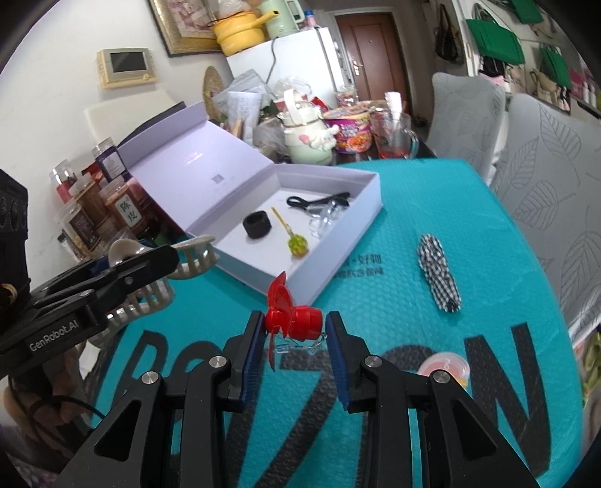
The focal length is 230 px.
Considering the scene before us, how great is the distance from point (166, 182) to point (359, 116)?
0.449m

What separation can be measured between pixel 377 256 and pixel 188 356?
0.266m

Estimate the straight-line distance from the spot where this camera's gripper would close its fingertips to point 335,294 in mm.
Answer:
133

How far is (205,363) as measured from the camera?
75mm

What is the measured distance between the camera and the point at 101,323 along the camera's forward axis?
7.3 centimetres

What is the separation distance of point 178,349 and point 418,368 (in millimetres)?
275

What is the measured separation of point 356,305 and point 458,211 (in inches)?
8.55

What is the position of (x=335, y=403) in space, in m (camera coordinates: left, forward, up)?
(-0.035, 0.169, -0.128)

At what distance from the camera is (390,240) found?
11.30 inches

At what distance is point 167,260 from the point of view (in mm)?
130

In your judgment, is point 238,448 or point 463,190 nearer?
point 238,448

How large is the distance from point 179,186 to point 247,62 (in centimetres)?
90.0

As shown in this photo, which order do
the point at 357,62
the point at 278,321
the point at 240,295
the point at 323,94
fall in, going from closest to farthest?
the point at 278,321 → the point at 240,295 → the point at 323,94 → the point at 357,62

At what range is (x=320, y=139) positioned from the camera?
433 millimetres

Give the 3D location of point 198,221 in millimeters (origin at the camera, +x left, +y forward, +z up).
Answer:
(157, 350, 56)

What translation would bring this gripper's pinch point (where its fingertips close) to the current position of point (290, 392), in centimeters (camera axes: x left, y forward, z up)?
(0.6, 5.8, -9.0)

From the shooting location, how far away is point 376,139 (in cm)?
42.6

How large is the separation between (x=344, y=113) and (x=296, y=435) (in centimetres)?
62.6

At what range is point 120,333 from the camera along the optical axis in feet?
0.994

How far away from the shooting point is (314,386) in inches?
7.33

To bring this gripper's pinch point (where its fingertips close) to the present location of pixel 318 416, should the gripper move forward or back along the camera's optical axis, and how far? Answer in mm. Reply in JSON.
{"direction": "forward", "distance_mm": 35}

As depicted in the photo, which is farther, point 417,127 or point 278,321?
point 417,127

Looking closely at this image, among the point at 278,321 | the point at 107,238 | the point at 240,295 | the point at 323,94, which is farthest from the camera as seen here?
the point at 323,94

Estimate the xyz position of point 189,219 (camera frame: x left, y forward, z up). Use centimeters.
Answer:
(17.4, 34.8, 6.1)

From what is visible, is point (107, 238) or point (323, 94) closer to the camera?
point (107, 238)

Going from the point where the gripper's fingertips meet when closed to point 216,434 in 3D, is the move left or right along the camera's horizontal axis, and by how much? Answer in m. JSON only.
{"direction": "left", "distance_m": 0.022}

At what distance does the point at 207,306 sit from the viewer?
0.969 feet
